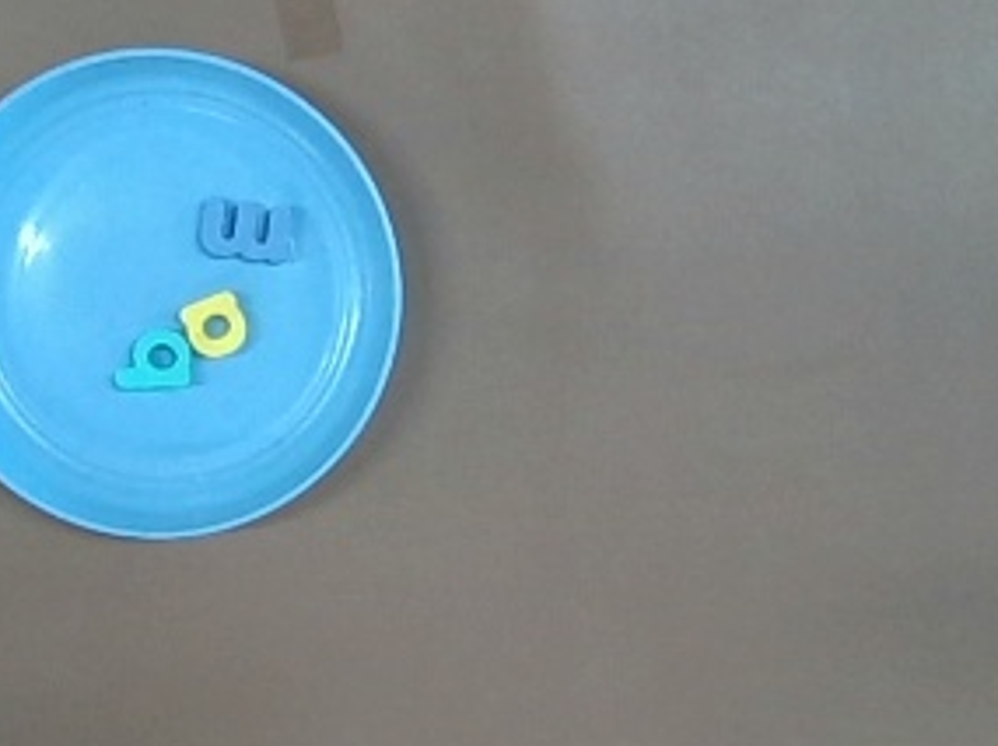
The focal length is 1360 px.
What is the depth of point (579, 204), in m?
0.571
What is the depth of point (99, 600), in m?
0.584
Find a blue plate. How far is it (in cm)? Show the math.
Position in the image: (19, 344)
Opposite edges: (157, 50), (157, 537)
Size in the image = 537 - 50 = 487 px
Actual size ≈ 19.8 cm
Depth = focal length · actual size / size in the image = 1360 · 19.8 / 487 = 55.3 cm
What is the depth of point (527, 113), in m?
0.567
